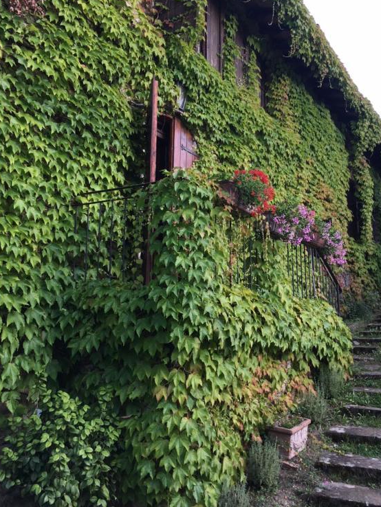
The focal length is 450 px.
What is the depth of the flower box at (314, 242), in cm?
635.5
